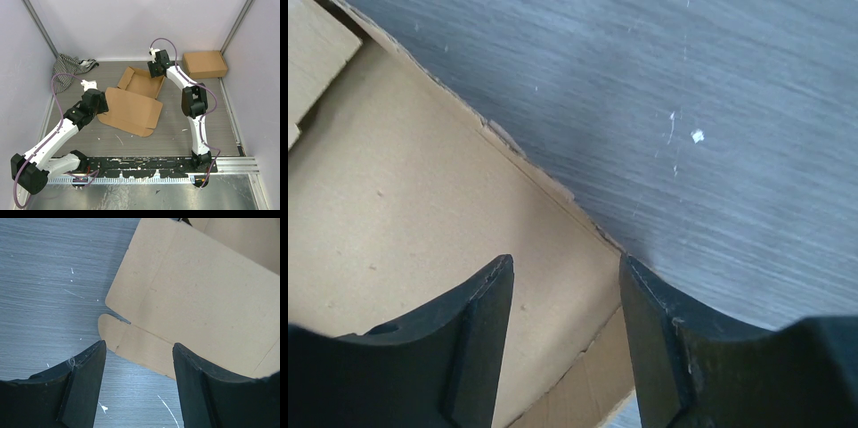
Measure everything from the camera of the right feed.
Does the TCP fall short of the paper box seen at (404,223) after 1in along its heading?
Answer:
Yes
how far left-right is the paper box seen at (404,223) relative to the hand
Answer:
Probably 9.9cm left.
